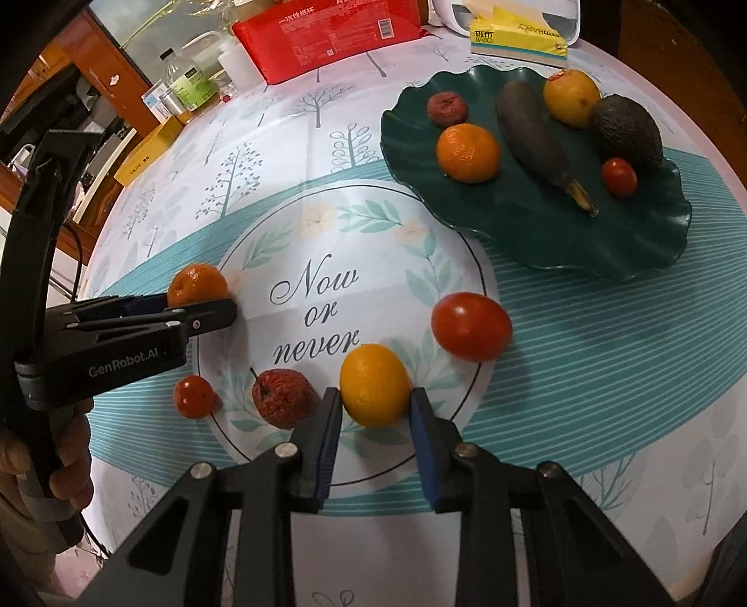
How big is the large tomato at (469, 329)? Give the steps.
Actual size ≈ 2.8 cm
Edges: (458, 358), (483, 295)
Apparent size = √((483 - 458)² + (358 - 295)²) = 68 px
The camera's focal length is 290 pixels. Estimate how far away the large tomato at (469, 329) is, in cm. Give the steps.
Distance = focal length · actual size / apparent size = 290 · 2.8 / 68 = 11.9 cm
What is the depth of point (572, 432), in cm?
10.4
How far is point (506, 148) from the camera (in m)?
0.159
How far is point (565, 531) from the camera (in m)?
0.041
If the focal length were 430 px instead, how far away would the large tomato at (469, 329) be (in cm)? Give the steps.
Distance = focal length · actual size / apparent size = 430 · 2.8 / 68 = 17.7 cm
